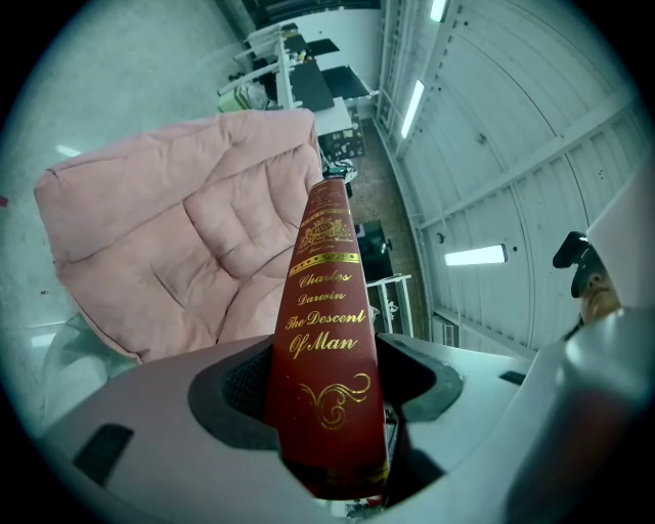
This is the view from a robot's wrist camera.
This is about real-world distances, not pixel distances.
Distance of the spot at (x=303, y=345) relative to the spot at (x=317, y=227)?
Roughly 3.2 inches in a straight line.
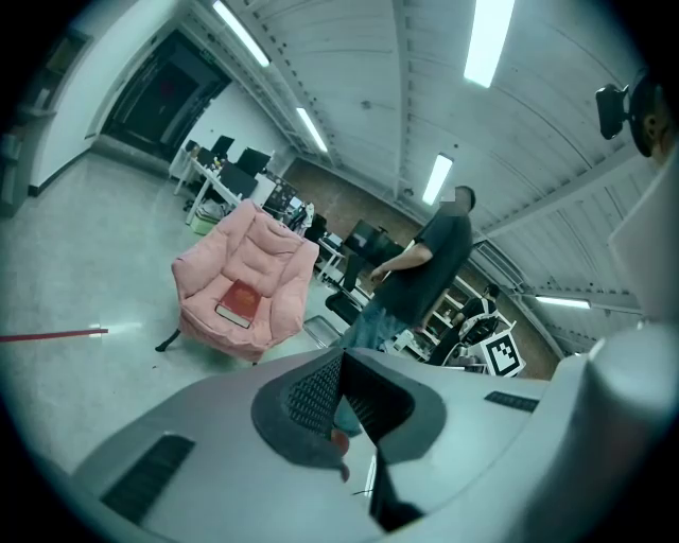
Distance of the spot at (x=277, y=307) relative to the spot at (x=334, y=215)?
Roughly 141.8 inches in a straight line.
